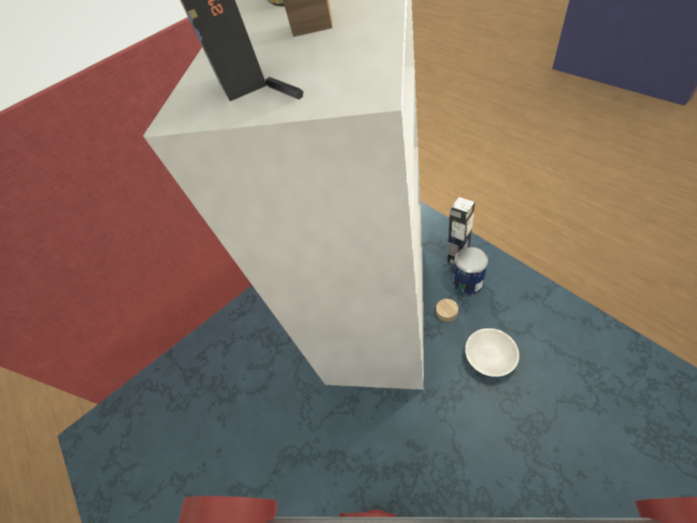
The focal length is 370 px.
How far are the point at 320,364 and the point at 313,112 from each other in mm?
571

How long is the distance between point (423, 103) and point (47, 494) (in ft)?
9.75

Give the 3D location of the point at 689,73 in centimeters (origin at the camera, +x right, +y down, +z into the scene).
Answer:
(188.3, -103.6, 206.9)

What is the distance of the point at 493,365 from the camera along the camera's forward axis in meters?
0.83

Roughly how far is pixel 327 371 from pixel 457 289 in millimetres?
390

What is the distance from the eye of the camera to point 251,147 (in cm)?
32.9

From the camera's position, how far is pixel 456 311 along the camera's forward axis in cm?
90.0

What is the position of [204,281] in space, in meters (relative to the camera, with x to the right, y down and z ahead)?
(-0.475, 0.067, 1.234)

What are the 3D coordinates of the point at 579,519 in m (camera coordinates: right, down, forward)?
(0.215, 0.240, 0.349)

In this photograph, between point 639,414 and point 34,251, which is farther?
point 34,251

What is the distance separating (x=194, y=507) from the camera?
34.0 cm

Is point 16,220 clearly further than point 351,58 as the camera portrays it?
Yes

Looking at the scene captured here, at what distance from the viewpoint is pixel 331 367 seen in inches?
30.51

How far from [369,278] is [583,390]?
0.59 meters

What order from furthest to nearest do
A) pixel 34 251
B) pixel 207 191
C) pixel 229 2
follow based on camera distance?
pixel 34 251, pixel 207 191, pixel 229 2

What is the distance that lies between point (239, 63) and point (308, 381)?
728 mm

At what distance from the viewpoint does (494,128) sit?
7.787ft

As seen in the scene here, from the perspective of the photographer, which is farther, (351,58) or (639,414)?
(639,414)

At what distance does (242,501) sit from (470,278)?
684 millimetres

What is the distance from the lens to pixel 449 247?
3.150ft

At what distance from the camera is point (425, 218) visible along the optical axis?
111.7 centimetres

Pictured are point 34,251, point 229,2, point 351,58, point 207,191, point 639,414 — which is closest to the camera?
point 229,2

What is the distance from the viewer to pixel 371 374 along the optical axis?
2.573 feet
